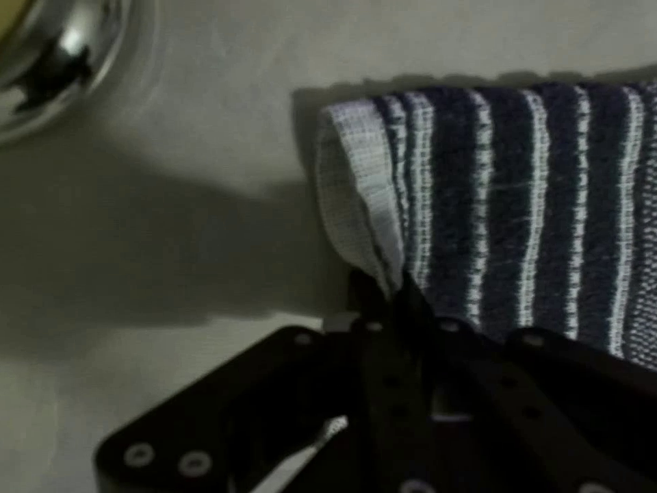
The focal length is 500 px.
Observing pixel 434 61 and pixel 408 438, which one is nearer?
pixel 408 438

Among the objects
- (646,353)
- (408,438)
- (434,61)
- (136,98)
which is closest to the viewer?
(408,438)

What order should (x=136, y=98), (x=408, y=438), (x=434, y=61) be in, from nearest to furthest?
(x=408, y=438) < (x=136, y=98) < (x=434, y=61)

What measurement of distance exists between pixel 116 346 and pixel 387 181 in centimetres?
9.8

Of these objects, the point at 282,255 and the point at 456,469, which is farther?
the point at 282,255

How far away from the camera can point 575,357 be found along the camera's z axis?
117mm

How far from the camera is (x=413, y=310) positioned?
14.3 cm

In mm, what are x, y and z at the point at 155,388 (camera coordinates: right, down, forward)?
(-57, 47, 161)

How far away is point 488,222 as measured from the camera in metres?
0.166

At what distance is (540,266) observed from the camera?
0.176m

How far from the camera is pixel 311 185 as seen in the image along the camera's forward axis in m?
0.160

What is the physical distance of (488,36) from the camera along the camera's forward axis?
6.52 inches

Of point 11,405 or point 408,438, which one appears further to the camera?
point 11,405

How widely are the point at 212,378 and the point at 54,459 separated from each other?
94 mm

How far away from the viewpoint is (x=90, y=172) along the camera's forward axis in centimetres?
14.0

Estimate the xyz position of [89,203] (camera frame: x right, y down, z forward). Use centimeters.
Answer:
(-6.9, -1.3, 14.2)

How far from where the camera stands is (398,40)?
0.516 feet

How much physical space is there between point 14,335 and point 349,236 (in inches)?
4.15

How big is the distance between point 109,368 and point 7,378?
0.029 metres

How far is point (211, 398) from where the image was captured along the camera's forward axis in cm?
9.7

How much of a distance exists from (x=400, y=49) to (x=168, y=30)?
0.229ft

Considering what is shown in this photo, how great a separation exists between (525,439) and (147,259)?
0.373 ft

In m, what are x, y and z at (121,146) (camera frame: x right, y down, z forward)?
(-0.060, -0.029, 0.141)
